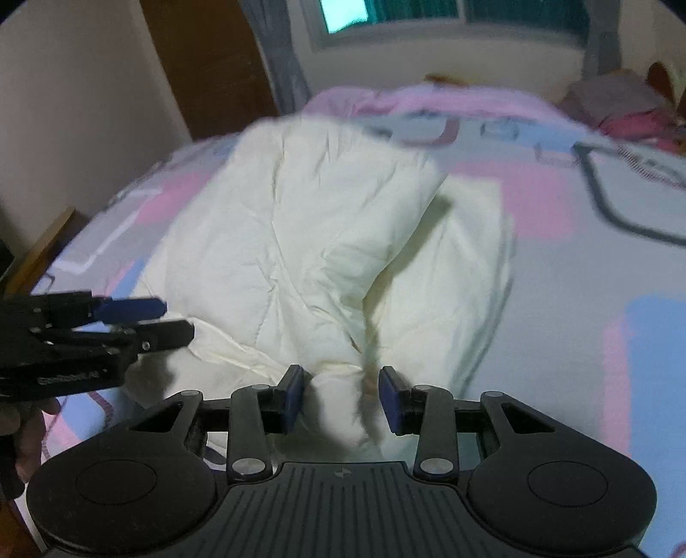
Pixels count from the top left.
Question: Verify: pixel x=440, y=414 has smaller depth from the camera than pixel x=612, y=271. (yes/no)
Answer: yes

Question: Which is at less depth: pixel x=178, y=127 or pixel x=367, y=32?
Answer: pixel x=367, y=32

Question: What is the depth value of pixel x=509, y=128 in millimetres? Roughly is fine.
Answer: 350

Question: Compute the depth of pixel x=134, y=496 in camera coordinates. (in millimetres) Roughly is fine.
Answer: 40

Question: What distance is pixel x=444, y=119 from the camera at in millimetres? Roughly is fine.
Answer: 396

